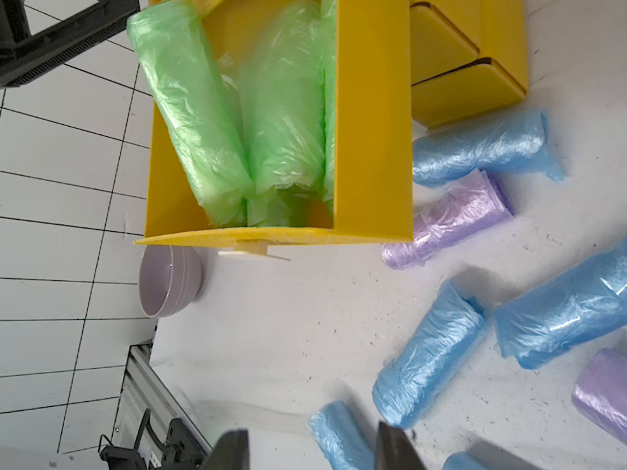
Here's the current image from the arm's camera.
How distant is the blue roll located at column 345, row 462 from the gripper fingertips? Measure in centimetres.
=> 30.1 cm
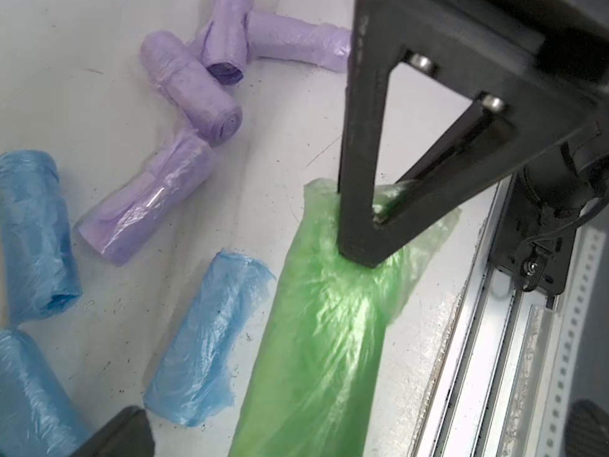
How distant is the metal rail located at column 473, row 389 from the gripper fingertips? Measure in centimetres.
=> 27.1 cm
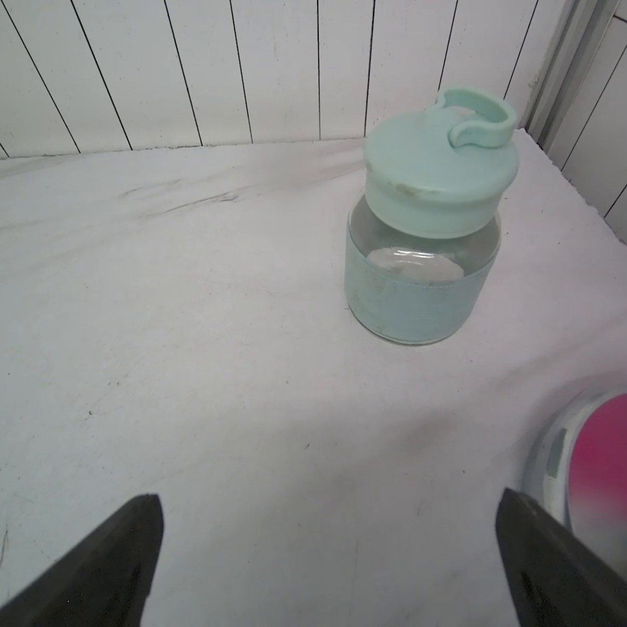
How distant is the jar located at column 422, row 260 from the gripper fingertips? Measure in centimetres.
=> 10.4 cm
